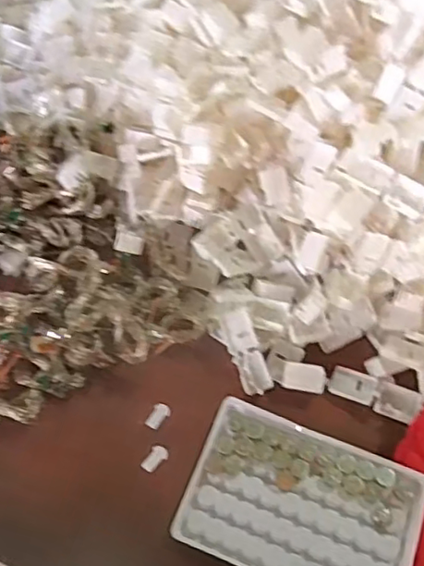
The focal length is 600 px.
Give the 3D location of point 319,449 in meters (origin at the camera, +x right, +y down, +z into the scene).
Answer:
(0.065, 0.103, 0.375)

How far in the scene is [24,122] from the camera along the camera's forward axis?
0.414m

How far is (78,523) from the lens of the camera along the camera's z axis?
0.346 meters

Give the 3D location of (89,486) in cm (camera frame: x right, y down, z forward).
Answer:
(-7.6, 12.5, 35.7)

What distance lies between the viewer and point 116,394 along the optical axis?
0.392 metres

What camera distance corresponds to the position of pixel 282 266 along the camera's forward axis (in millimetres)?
428

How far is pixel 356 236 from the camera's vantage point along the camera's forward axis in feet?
1.377

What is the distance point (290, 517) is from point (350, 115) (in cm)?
26.8

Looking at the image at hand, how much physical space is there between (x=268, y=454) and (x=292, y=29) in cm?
29.1

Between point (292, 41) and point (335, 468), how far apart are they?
286mm

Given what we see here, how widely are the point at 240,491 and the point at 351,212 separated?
7.51 inches

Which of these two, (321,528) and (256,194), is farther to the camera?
(256,194)

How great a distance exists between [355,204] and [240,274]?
0.286 feet

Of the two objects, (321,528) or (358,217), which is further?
(358,217)

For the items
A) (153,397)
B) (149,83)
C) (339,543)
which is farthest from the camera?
(149,83)

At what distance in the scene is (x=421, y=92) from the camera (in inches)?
16.54

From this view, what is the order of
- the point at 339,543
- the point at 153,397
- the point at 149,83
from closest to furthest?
the point at 339,543 < the point at 153,397 < the point at 149,83

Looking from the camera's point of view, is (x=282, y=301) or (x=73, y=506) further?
(x=282, y=301)

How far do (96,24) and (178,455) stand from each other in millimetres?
339

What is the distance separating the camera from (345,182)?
409mm

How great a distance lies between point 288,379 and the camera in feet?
1.302

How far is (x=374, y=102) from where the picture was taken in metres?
0.432

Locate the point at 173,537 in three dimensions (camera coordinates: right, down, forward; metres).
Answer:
(-0.023, 0.148, 0.342)
